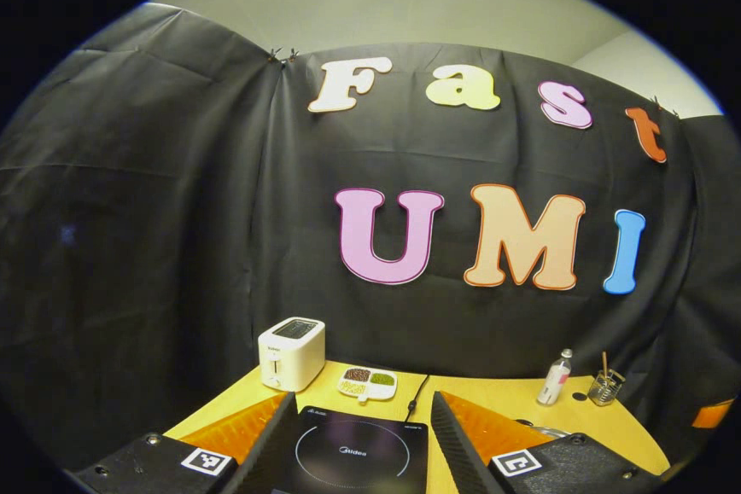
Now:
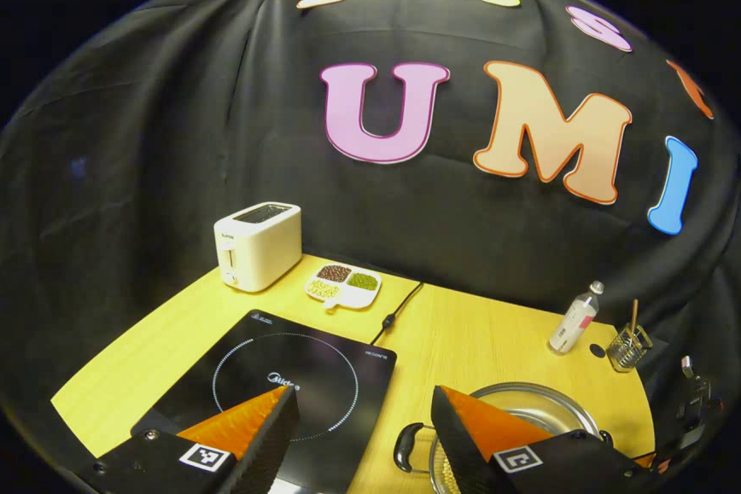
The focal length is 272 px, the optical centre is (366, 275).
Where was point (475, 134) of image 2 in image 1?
[464, 254]
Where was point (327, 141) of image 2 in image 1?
[342, 263]
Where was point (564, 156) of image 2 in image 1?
[532, 260]
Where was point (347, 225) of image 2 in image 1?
[362, 333]
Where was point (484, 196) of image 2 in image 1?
[472, 302]
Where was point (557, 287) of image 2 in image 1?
[536, 359]
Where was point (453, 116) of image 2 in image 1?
[446, 239]
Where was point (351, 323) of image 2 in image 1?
[382, 410]
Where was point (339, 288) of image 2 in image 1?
[365, 386]
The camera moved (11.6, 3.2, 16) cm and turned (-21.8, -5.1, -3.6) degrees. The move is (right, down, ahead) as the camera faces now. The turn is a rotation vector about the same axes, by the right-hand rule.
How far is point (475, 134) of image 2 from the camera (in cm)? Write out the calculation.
Match in image 1: (464, 254)
Lens distortion: too large to triangulate
Depth ≈ 47.8 cm
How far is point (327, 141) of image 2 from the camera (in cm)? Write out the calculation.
Match in image 1: (342, 263)
Lens distortion: too large to triangulate
Depth ≈ 63.4 cm
